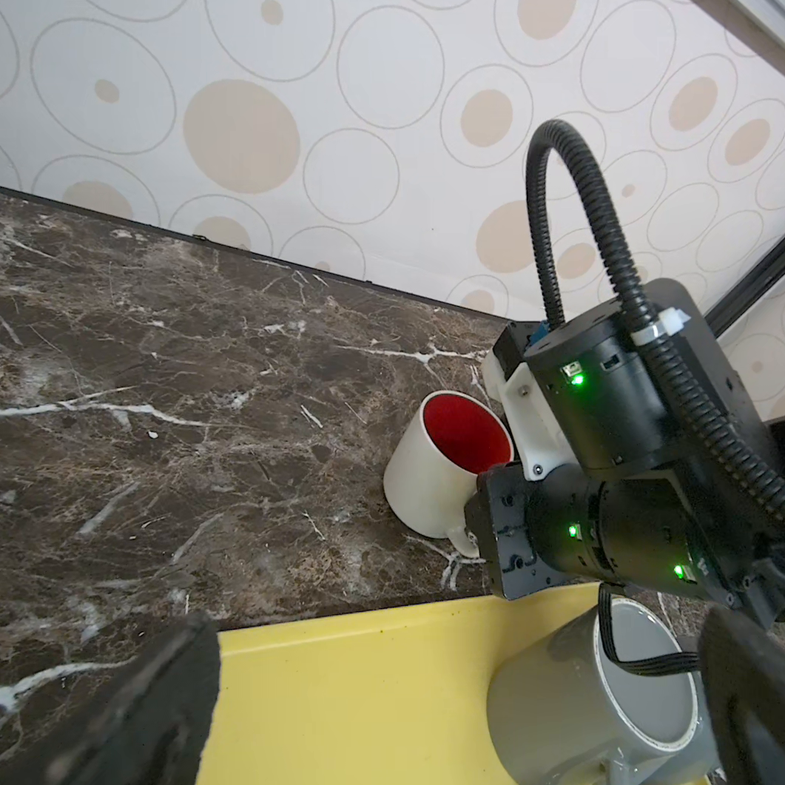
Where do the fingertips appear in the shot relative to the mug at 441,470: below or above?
Below
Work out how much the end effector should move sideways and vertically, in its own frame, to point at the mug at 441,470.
Left: 0.4 inches; down: 5.5 inches
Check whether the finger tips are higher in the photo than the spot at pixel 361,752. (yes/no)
Yes
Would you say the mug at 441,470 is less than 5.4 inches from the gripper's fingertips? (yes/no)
No
